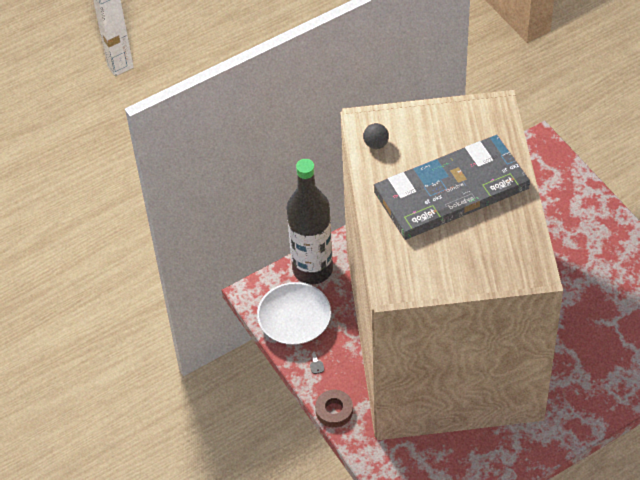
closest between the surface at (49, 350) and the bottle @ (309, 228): The bottle @ (309, 228)
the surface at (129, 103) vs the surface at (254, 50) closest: The surface at (254, 50)
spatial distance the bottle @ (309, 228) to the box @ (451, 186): 36 centimeters
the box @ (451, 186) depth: 256 centimeters
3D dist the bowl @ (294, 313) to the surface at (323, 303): 6 centimeters
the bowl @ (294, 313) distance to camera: 293 centimeters
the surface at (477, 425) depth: 277 centimeters
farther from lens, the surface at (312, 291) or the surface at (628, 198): The surface at (628, 198)
